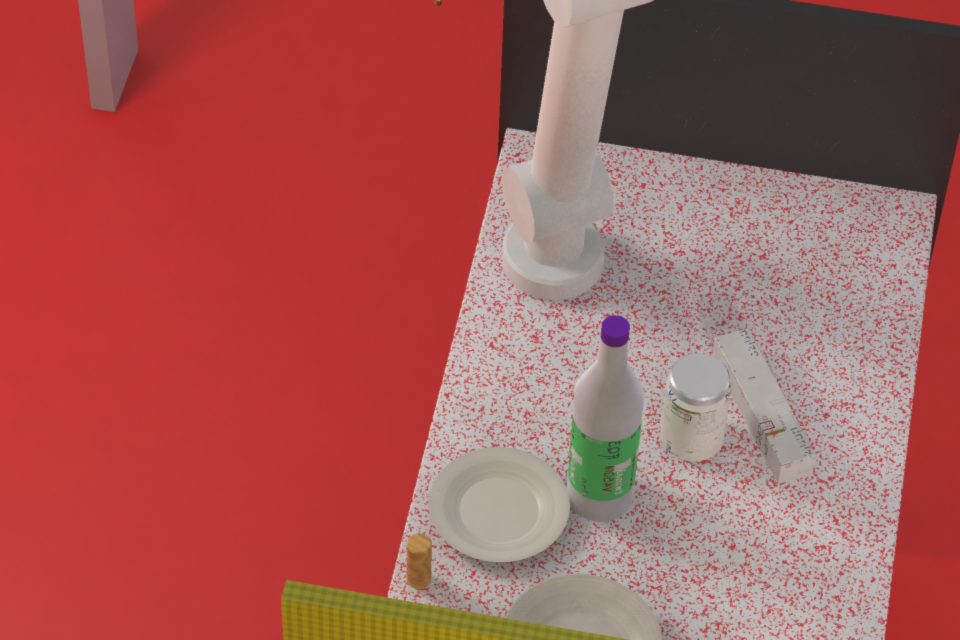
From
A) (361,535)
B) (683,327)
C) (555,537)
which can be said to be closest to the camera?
(555,537)

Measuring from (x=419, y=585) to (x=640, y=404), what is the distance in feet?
1.043

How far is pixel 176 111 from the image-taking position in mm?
4594

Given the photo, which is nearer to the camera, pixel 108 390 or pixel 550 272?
pixel 550 272

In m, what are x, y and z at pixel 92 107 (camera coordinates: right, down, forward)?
(-0.632, -0.347, 4.587)

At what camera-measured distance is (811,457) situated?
3.175 m

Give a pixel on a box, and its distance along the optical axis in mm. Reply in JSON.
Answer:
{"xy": [764, 407], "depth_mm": 3216}

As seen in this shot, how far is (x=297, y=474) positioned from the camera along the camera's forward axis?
162.86 inches

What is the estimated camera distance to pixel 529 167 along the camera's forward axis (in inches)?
128.39

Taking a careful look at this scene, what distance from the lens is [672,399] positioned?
3143mm

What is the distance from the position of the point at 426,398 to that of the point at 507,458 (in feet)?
3.430

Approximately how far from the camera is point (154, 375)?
4.247 m

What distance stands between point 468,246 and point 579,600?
141.8 cm

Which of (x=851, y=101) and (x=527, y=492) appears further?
(x=851, y=101)

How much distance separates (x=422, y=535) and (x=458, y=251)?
1407 millimetres

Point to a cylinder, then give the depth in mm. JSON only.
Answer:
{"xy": [419, 560], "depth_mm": 3048}

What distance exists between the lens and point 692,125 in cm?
346.8

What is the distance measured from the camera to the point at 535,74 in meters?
3.452

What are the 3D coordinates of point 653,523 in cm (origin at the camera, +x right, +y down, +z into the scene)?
(19.5, 22.8, 315.6)
